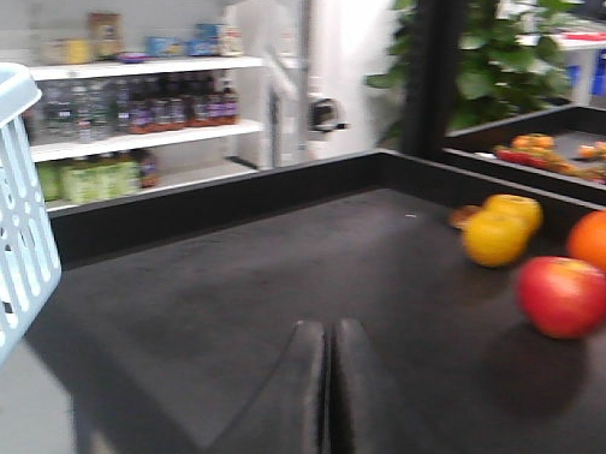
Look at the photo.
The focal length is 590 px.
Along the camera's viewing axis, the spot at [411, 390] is 22.6 inches out.
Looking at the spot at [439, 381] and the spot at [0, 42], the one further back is the spot at [0, 42].
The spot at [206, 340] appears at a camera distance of 25.1 inches.
